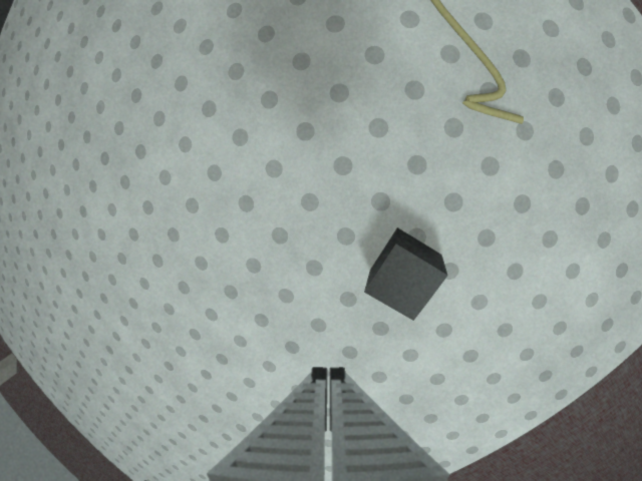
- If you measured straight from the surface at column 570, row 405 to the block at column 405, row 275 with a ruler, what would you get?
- About 127.6 centimetres
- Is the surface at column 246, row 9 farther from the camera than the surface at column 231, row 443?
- No
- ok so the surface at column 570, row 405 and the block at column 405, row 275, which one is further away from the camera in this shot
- The surface at column 570, row 405
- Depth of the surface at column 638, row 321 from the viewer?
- About 22.5 centimetres
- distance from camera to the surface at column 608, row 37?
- About 16.8 centimetres
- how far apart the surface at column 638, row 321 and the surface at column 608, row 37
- About 26.0 centimetres
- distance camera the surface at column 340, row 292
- About 28.6 centimetres
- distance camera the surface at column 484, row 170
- About 23.0 centimetres
